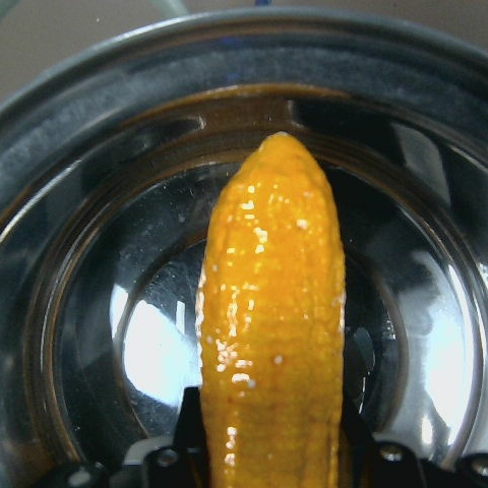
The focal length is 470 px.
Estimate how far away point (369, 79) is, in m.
0.143
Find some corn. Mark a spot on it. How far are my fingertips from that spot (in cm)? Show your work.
Where the fingertips would meet: at (264, 417), depth ≈ 16.0 cm
Corn: at (270, 292), depth ≈ 13.1 cm
Forward = object depth - fingertip depth = 13.1 - 16.0 = -2.9 cm
Right of the fingertips ≈ 0.0 cm
Down from the fingertips ≈ -4.6 cm
Distance = sqrt(forward^2 + right^2 + down^2) = sqrt((-2.9)^2 + 0.0^2 + (-4.6)^2) = 5.4 cm
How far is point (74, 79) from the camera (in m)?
0.141
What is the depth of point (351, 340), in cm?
22.3
